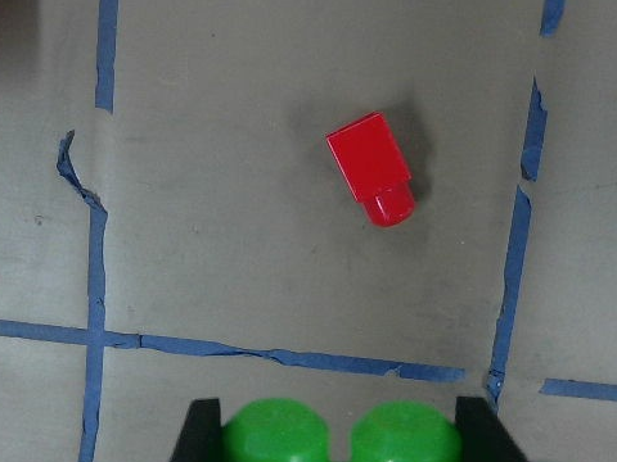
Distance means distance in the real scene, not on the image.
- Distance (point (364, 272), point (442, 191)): 64mm
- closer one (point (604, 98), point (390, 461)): Point (390, 461)
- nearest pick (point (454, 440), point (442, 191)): Point (454, 440)
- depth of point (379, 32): 318mm
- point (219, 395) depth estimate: 361mm
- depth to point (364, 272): 345mm
